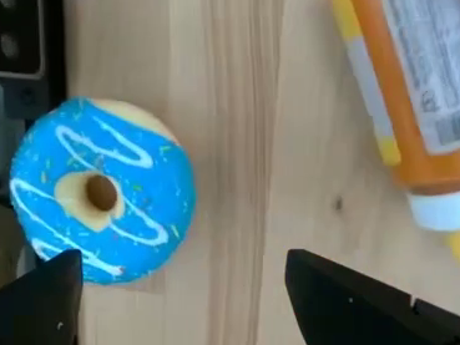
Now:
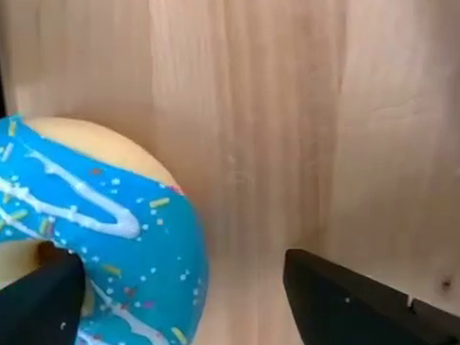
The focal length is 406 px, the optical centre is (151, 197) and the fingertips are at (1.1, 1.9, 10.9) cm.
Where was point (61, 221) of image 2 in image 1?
[107, 158]
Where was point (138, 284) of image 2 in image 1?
[151, 196]
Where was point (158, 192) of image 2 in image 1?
[165, 142]
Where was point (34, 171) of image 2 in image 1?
[93, 128]
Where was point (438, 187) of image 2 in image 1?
[333, 141]
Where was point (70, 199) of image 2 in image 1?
[114, 145]
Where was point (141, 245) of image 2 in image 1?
[154, 173]
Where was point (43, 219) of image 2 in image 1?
[97, 157]
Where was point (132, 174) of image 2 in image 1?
[150, 131]
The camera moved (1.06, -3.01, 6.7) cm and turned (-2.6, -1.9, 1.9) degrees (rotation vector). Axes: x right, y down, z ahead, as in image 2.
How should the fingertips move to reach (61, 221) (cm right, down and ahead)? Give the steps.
Same point in image 1: (107, 158)
Lens distortion: small
With the camera's turn undone = (107, 158) rotated by (2.6, 1.9, -1.9) degrees = (119, 141)
Shift in y = 141 - 221 = -80 px
Pixels from centre = 141 - 197 = -56 px
Depth = (focal length × move down - pixels from centre × move ahead) / shift = (406 × (-3.01) - (-56) × 6.7) / (-80) = (-1222.06 - (-375.2)) / (-80) = -846.86 / (-80) = 10.6 cm
Right of the camera = (x - centre x) × depth / focal length = (61 - 151) × 10.6 / 406 = -2.3 cm
Down from the camera = (y - centre y) × depth / focal length = (221 - 197) × 10.6 / 406 = 0.6 cm
Offset = (right, down, depth) - fingertips = (-2.3, 0.6, 10.6) - (1.1, 1.9, 10.9) = (-3.4, -1.3, -0.3) cm
Would closing now pinch that exact spot? maybe
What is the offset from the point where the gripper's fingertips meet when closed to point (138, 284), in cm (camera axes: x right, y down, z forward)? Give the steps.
Same point in image 1: (151, 196)
Lens distortion: small
With the camera's turn undone = (151, 196) rotated by (2.6, 1.9, -1.9) degrees = (164, 177)
Shift in y = 177 - 284 = -107 px
Pixels from centre = 177 - 197 = -20 px
Depth = (focal length × move down - pixels from centre × move ahead) / shift = (406 × (-3.01) - (-20) × 6.7) / (-107) = (-1222.06 - (-134)) / (-107) = -1088.06 / (-107) = 10.2 cm
Right of the camera = (x - centre x) × depth / focal length = (138 - 151) × 10.2 / 406 = -0.3 cm
Down from the camera = (y - centre y) × depth / focal length = (284 - 197) × 10.2 / 406 = 2.2 cm
Offset = (right, down, depth) - fingertips = (-0.3, 2.2, 10.2) - (1.1, 1.9, 10.9) = (-1.4, 0.3, -0.7) cm
Would closing now pinch that exact spot? yes
